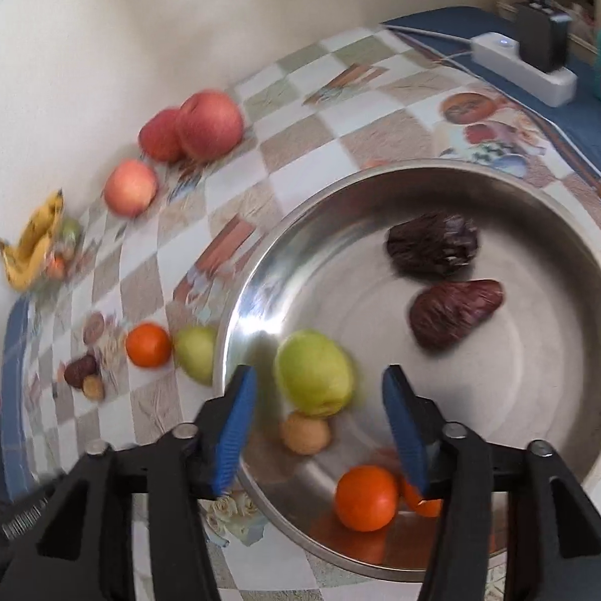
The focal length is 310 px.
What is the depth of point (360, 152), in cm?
22.0
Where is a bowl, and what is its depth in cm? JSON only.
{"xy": [548, 368], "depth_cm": 13.0}
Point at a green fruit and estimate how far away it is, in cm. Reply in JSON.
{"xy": [313, 370], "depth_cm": 14.3}
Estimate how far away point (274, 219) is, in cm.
22.9
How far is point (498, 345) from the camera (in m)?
0.148
